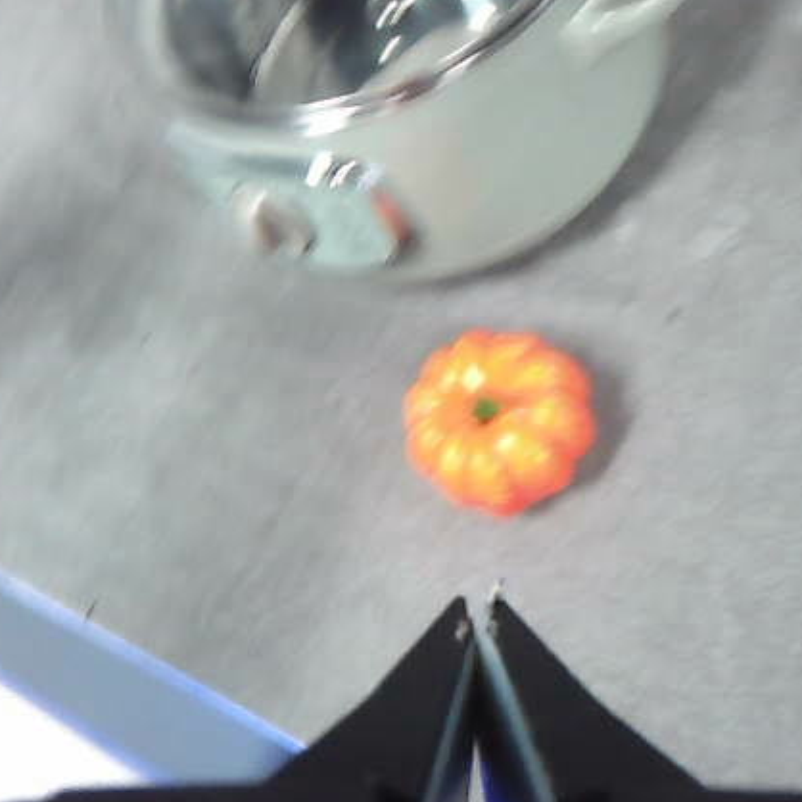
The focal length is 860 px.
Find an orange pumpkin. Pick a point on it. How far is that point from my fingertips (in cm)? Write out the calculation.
Where the fingertips would meet: at (476, 618), depth ≈ 13.4 cm
Orange pumpkin: at (497, 421), depth ≈ 36.2 cm
Ahead = object depth − fingertip depth = 36.2 − 13.4 = 22.8 cm
Right of the fingertips ≈ 0.9 cm
Down from the fingertips ≈ -3.9 cm
Straight-line distance = √(ahead² + right² + down²) = √(22.8² + 0.9² + (-3.9)²) = 23.1 cm
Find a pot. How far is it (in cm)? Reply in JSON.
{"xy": [417, 137], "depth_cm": 33.4}
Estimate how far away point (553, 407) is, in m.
0.359
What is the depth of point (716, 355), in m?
0.398
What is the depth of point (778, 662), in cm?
34.4
